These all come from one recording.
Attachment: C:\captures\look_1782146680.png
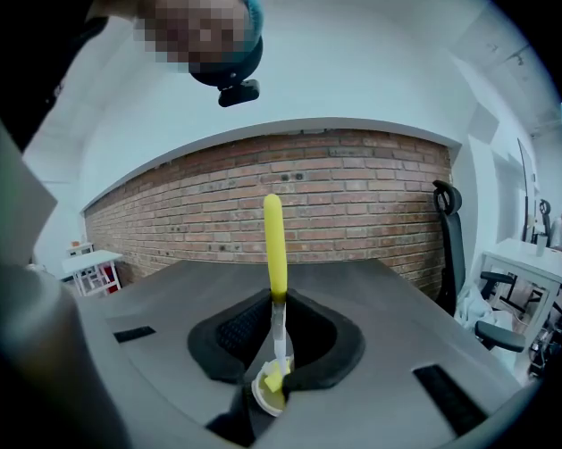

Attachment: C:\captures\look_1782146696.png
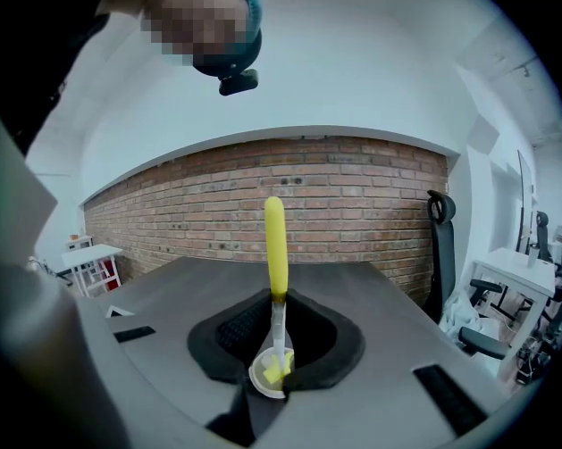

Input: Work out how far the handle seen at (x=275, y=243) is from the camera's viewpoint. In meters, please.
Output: Roughly 0.096 m from the viewpoint.
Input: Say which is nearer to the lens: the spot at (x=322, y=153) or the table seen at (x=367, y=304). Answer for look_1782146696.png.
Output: I'd say the table seen at (x=367, y=304).
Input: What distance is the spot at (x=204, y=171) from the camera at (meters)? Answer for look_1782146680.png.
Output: The camera is 0.707 m from the spot at (x=204, y=171).
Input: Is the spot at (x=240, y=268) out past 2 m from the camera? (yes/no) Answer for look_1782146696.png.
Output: No.
